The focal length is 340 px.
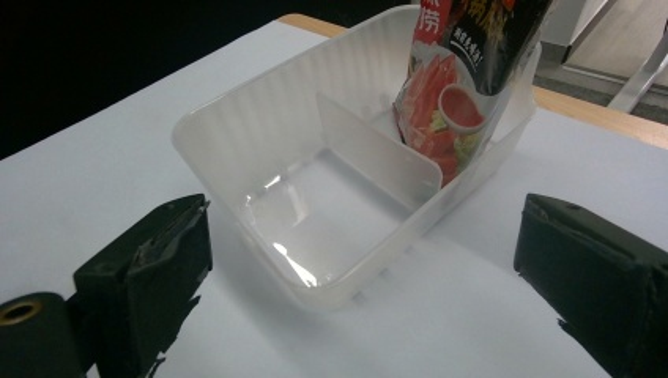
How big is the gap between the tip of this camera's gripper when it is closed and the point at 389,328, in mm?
131

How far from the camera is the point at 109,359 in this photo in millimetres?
60

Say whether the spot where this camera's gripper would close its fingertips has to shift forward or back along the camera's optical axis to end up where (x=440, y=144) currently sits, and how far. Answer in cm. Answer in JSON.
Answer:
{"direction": "forward", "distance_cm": 11.0}

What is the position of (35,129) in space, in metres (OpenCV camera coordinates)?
(-0.813, -0.160, 0.928)

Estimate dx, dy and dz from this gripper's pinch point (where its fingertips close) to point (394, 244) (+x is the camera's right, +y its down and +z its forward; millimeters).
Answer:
(29, 28, 97)

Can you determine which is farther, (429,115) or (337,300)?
(429,115)

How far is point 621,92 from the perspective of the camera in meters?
1.212

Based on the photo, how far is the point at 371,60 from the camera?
312 millimetres

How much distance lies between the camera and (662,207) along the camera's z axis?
0.801 feet

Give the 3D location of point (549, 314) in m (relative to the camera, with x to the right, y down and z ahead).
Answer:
(0.131, 0.076, 0.206)

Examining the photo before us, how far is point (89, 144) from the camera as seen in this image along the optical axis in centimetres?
38.3

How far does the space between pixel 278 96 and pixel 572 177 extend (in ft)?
0.790

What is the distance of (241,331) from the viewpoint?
0.224 m

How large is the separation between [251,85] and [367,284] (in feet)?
0.531

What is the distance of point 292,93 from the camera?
27.2 cm

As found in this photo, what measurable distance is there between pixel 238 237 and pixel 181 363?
94 mm

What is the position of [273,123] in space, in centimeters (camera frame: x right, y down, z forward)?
(-4.8, -5.2, 27.4)

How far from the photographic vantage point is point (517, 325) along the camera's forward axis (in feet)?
0.671

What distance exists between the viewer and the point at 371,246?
25.1 cm

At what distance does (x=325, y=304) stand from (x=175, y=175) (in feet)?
0.679

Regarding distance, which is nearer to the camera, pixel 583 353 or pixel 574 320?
pixel 574 320

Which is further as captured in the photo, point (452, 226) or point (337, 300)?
point (452, 226)

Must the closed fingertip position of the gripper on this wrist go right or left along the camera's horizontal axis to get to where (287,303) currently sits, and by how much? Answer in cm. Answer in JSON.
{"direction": "left", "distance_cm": 4.0}

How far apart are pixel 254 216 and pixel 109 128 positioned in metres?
0.249

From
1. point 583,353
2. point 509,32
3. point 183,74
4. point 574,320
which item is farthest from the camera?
point 183,74

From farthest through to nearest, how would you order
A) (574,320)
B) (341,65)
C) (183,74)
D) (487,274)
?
(183,74)
(341,65)
(487,274)
(574,320)

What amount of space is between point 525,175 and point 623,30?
179.2 centimetres
